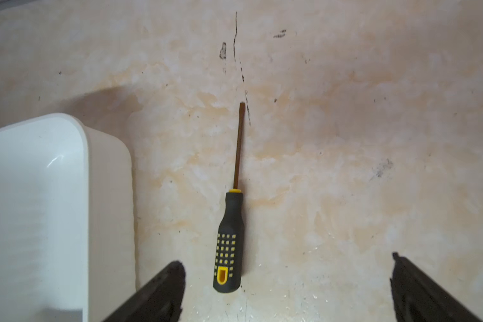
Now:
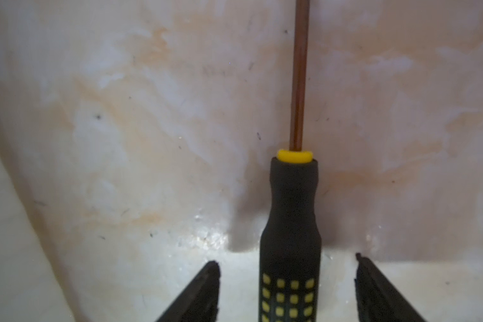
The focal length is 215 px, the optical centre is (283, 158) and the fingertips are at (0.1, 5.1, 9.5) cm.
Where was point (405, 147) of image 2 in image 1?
[277, 189]
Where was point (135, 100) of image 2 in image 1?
[185, 175]
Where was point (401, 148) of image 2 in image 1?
[275, 189]
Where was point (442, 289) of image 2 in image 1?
[301, 256]
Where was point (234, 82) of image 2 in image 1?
[218, 168]
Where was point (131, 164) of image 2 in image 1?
[178, 199]
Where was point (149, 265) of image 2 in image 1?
[175, 247]
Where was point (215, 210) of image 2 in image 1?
[207, 218]
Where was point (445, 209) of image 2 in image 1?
[295, 214]
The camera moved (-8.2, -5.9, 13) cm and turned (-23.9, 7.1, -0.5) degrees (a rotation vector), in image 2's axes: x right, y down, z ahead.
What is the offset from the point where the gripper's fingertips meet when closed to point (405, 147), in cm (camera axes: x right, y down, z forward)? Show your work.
Same point in image 1: (277, 189)
Lens distortion: small
Without the rotation = (277, 189) rotated by (23.9, -7.1, 0.5) degrees = (249, 97)
Parallax in x = 249 - 405 = -156 px
Pixels from centre = 249 - 283 = -34 px
Depth = (focal length · move right - pixels from centre · move ahead) / parallax = (215 · (-8.2) - (-34) · 13) / (-156) = (-1763 - (-442)) / (-156) = -1321 / (-156) = 8.5 cm
Right of the camera = (x - centre x) · depth / focal length = (405 - 283) · 8.5 / 215 = 4.8 cm
Down from the camera = (y - centre y) · depth / focal length = (147 - 158) · 8.5 / 215 = -0.4 cm
Offset = (right, down, depth) - fingertips = (4.8, -0.4, 8.5) - (0.1, 5.1, 9.5) = (4.7, -5.5, -1.0) cm
Is that point where the fingertips would close? no
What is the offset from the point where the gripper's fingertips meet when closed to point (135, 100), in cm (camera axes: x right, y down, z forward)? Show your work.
Same point in image 1: (185, 175)
Lens distortion: small, but non-square pixels can throw off triangulation
Depth by eye ≈ 8.7 cm
Right of the camera ≈ -6.0 cm
Down from the camera ≈ -2.2 cm
Offset = (right, down, depth) - fingertips = (-6.0, -2.2, 8.7) - (0.1, 5.1, 9.5) = (-6.1, -7.3, -0.8) cm
Is that point where the fingertips would close? no
